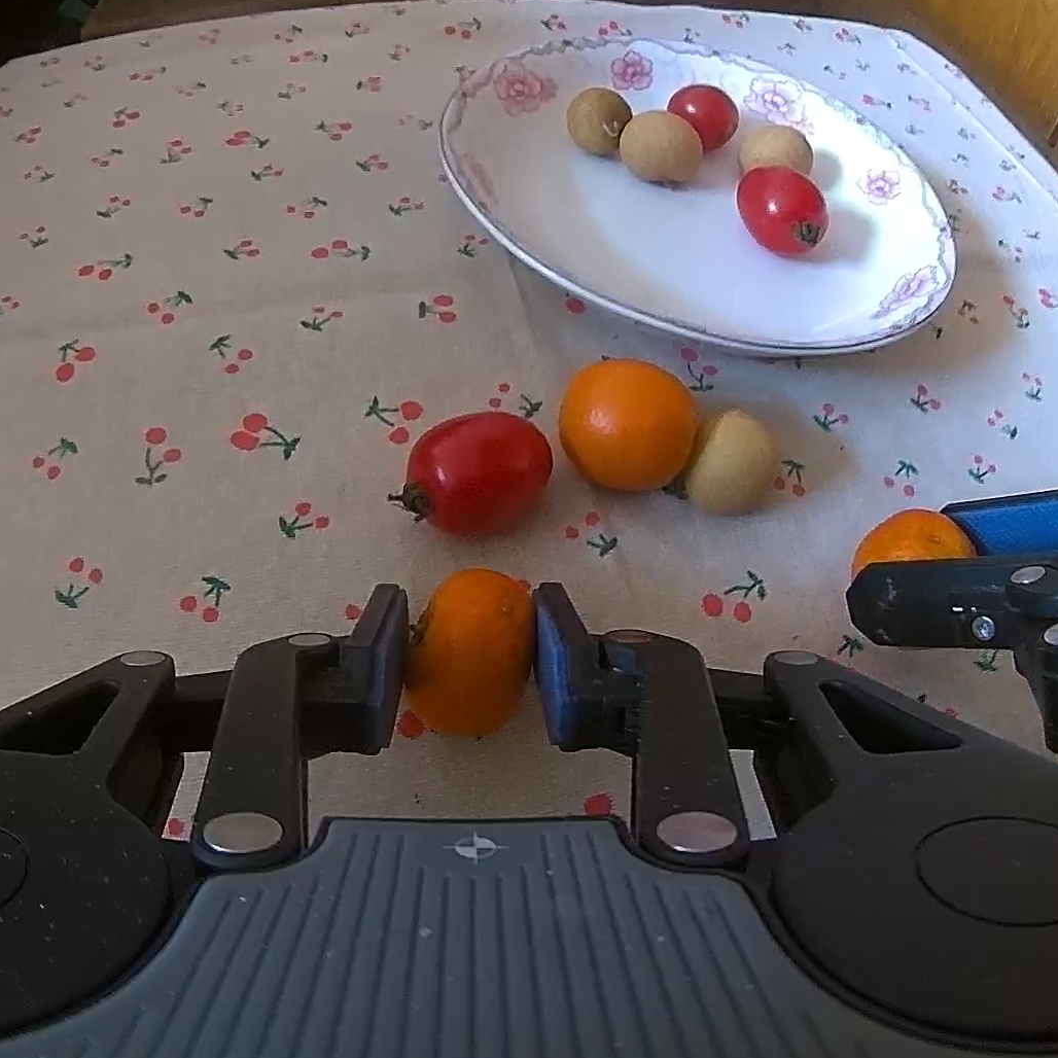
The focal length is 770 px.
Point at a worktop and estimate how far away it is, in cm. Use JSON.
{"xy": [116, 349], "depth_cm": 21.3}
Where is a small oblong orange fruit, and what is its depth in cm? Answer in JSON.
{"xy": [470, 651], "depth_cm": 13.7}
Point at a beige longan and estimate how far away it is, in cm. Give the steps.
Location: (732, 458)
Edge pixels: (716, 515), (752, 417)
Apparent span = √((752 − 716)² + (515 − 417)²) = 104 px
Physical span ≈ 2.7 cm
Depth = focal length × physical span ÷ apparent span = 770 × 2.7 ÷ 104 = 20.0 cm
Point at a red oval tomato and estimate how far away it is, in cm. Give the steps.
Location: (479, 473)
Edge pixels: (405, 489), (554, 459)
Apparent span = √((554 − 405)² + (489 − 459)²) = 152 px
Physical span ≈ 3.7 cm
Depth = focal length × physical span ÷ apparent span = 770 × 3.7 ÷ 152 = 18.7 cm
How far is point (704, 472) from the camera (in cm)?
18.6
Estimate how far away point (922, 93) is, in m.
0.357
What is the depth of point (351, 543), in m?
0.184
